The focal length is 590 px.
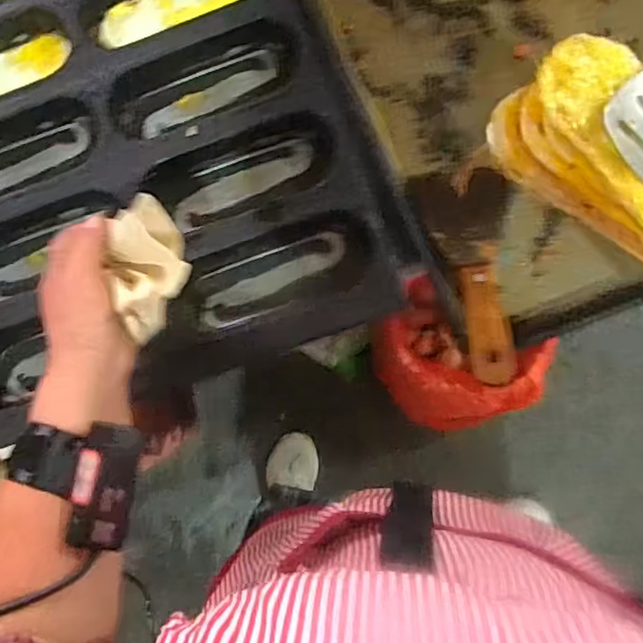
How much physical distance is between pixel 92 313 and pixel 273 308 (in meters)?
0.199

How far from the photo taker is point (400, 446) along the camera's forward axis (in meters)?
1.333

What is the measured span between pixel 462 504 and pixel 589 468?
0.923m

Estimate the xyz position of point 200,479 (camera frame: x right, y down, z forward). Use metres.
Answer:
(-0.267, 0.335, 1.263)

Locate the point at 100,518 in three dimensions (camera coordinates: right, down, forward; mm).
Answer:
(-125, 109, 323)

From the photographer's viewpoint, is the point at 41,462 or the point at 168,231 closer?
the point at 41,462

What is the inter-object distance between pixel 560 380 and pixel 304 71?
991mm

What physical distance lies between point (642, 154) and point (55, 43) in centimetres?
52.1

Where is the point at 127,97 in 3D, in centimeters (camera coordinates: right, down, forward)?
(-18.4, -21.1, 52.6)

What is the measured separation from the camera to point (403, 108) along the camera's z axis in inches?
21.93

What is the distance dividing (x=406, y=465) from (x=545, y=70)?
1.135 meters

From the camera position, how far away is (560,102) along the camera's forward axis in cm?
28.0

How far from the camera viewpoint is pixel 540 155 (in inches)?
11.42

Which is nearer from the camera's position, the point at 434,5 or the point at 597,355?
the point at 434,5

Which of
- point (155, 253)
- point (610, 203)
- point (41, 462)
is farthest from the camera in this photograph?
point (155, 253)

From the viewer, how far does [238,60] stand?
0.552 metres

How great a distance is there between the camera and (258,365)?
4.264 feet

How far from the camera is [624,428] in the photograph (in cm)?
133.4

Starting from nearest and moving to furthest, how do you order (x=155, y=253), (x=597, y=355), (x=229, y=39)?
(x=155, y=253) < (x=229, y=39) < (x=597, y=355)

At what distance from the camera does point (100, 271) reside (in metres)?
0.390

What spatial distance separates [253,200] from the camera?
544 mm

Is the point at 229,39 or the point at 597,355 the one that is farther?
the point at 597,355

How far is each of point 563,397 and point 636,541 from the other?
0.978ft
